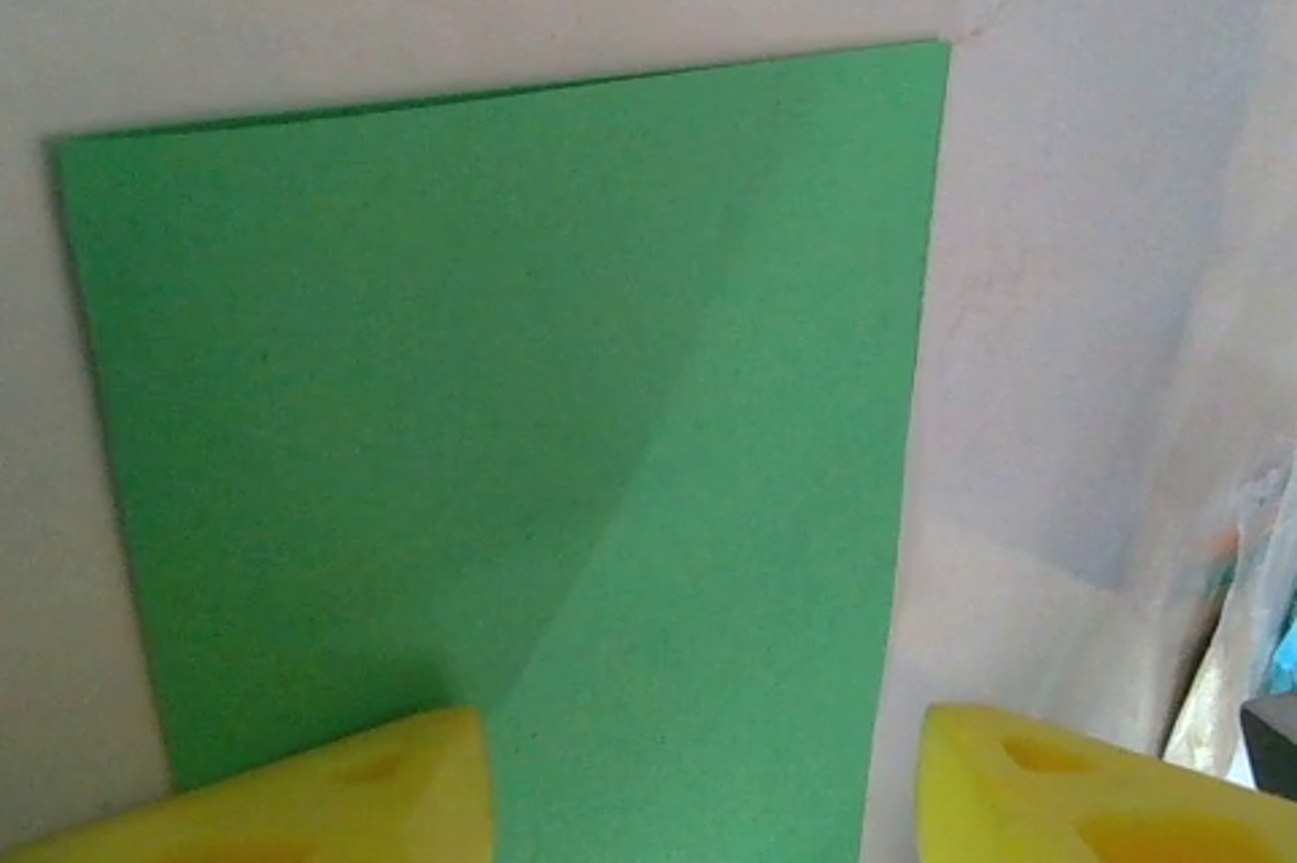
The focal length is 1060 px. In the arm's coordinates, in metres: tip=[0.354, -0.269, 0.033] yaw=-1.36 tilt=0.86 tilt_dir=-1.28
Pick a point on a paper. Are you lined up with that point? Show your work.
Paper: at (546, 422)
Where the gripper would land if lowered vertically: (567, 682)
Gap right in the picture ≈ -0.001 m
Gap up in the picture ≈ 0.029 m
Picture right, in the arm's axes = (cos(yaw), sin(yaw)) = (cos(-1.36), sin(-1.36)) = (0.209, -0.978)
Picture up, in the arm's axes = (-sin(yaw), cos(yaw)) = (0.978, 0.209)
Move = gap right × picture right + gap up × picture up = -0.001 × (0.209, -0.978) + 0.029 × (0.978, 0.209) = (0.028, 0.007) m
New position = tip + move = (0.354, -0.269) + (0.028, 0.007) = (0.382, -0.262) m
Length of the move = √(0.028² + 0.007²) = 0.029 m
Lined up (within 0.02 m)? 0.029 ≥ 0.02, so no
